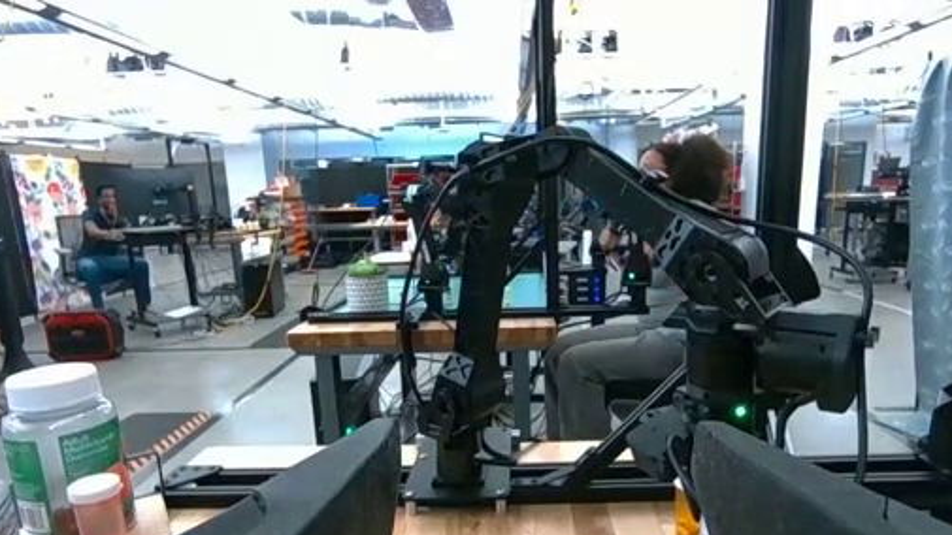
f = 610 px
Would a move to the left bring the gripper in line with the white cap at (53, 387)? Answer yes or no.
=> Yes.
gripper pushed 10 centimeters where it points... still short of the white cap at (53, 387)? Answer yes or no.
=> Yes.
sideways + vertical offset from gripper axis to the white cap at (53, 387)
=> Left 29.6 centimeters, down 10.1 centimeters.
